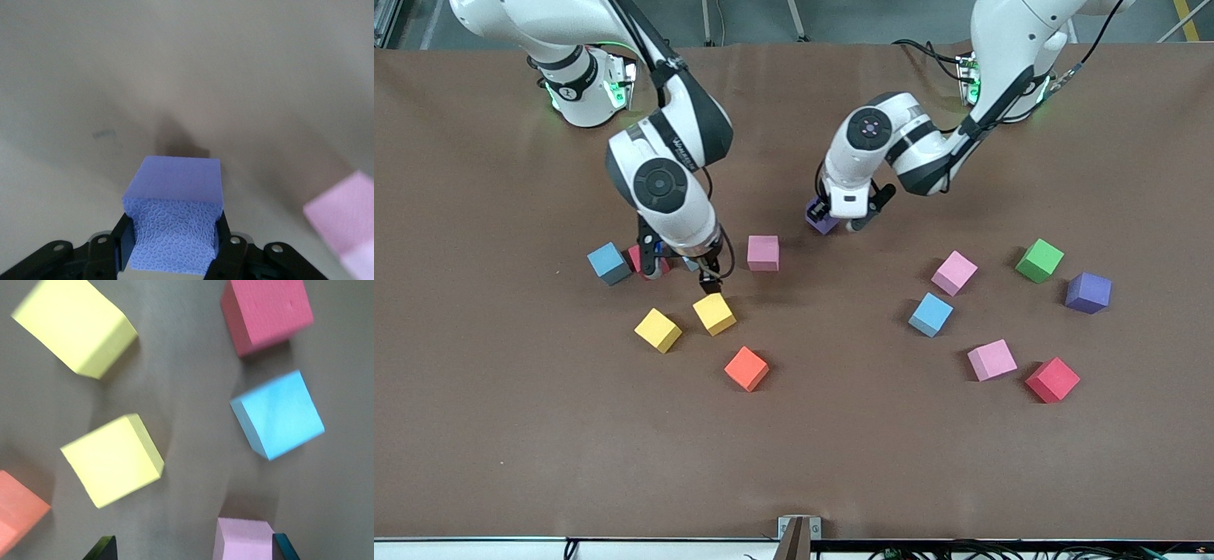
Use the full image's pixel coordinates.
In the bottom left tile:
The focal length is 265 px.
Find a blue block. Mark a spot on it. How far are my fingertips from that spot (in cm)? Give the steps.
Where the fingertips would meet: at (194, 539), depth ≈ 16.4 cm
Blue block: at (279, 415), depth ≈ 23.8 cm
Forward = object depth - fingertip depth = 23.8 - 16.4 = 7.4 cm
Right of the fingertips ≈ 7.1 cm
Down from the fingertips ≈ -8.5 cm
Distance = sqrt(forward^2 + right^2 + down^2) = sqrt(7.4^2 + 7.1^2 + (-8.5)^2) = 13.3 cm
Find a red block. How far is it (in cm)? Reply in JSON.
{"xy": [265, 312], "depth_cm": 22.4}
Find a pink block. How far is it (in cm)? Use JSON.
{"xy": [243, 558], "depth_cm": 25.0}
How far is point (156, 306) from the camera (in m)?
0.266
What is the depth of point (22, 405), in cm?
26.6
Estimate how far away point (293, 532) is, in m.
0.319
